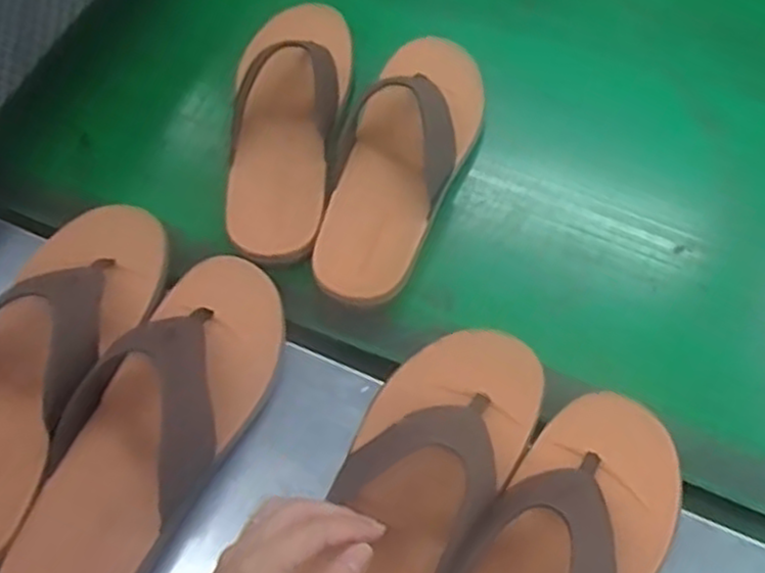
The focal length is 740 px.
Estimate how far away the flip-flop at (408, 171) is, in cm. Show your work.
Edge pixels: (456, 44), (329, 295)
True span ≈ 24.3 cm
Span in pixels = sqrt((456 - 329)^2 + (295 - 44)^2) = 281 px
Distance from the camera = focal length * true span / span in pixels = 740 * 24.3 / 281 = 64.0 cm
